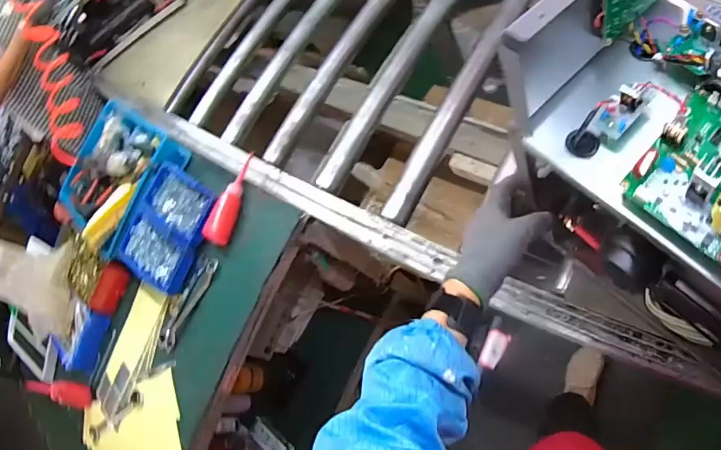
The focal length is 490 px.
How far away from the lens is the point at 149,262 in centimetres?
87.7

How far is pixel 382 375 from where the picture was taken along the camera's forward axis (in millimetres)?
391

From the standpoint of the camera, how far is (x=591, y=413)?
1.083 m

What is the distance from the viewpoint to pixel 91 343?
92.5cm

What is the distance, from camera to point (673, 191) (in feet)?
1.033

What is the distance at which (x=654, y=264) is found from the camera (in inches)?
14.77

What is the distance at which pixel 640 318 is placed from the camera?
1.785 ft

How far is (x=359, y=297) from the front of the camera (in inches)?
49.30

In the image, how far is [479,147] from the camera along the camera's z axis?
99.9cm
